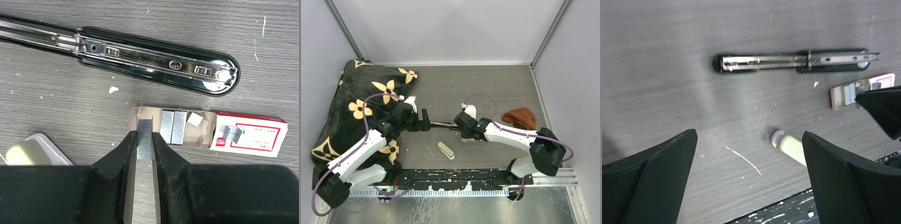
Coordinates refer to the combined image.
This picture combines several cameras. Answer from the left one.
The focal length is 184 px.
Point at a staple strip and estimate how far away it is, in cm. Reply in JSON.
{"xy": [144, 129], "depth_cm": 14.7}
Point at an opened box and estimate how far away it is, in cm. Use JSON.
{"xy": [250, 133], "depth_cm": 18.2}
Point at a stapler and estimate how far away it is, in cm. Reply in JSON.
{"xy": [154, 58], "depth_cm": 15.3}
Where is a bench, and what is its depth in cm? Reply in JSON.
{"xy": [56, 93], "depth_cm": 20.0}
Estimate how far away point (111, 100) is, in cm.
19.7
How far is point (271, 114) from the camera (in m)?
0.186
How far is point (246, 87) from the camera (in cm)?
18.0
